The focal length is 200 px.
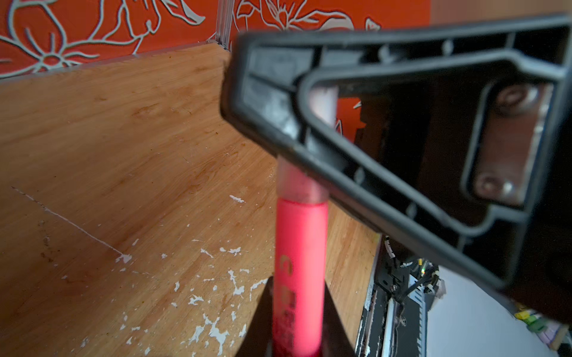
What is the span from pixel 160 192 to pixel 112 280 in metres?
0.127

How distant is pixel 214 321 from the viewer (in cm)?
26.9

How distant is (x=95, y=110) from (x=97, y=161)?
115 millimetres

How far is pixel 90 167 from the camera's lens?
0.316 metres

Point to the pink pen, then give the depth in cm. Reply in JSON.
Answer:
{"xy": [299, 253], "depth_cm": 5.4}

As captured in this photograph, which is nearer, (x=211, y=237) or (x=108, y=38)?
(x=211, y=237)

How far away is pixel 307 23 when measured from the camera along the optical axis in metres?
0.584

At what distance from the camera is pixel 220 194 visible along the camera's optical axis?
0.374 metres

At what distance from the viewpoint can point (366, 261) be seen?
0.414 metres

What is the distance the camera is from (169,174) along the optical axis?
1.173 ft

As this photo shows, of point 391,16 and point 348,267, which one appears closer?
point 348,267

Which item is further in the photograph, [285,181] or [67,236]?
[67,236]

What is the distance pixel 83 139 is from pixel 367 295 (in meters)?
0.559

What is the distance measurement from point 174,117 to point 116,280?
0.984 feet

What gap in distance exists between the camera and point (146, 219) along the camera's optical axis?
1.002 ft

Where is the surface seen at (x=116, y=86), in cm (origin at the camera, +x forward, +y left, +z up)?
(42.0, 36.6, 16.8)

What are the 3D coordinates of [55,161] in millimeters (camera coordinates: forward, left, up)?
(302, 355, 14)

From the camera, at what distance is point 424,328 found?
378 mm
